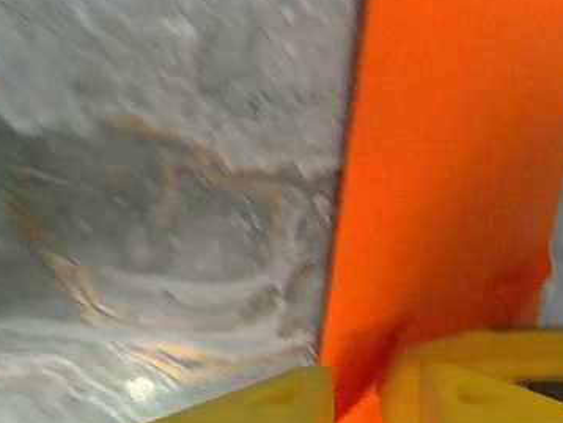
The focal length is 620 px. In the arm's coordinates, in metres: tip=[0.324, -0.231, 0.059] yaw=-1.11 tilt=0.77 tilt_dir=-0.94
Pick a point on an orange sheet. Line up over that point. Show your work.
Orange sheet: at (480, 16)
Where the gripper would land: (222, 290)
Error right in the picture ≈ 0.075 m
Error up in the picture ≈ 0.049 m
Picture right, in the arm's axes = (cos(yaw), sin(yaw)) = (cos(-1.11), sin(-1.11)) = (0.445, -0.896)
Picture up, in the arm's axes = (-sin(yaw), cos(yaw)) = (0.896, 0.445)
Move = error right × picture right + error up × picture up = 0.075 × (0.445, -0.896) + 0.049 × (0.896, 0.445) = (0.077, -0.045) m
New position = tip + move = (0.324, -0.231) + (0.077, -0.045) = (0.401, -0.276) m
Distance to move = √(0.077² + (-0.045)²) = 0.089 m
Lined up before the move (within 0.02 m)? 0.089 ≥ 0.02, so no
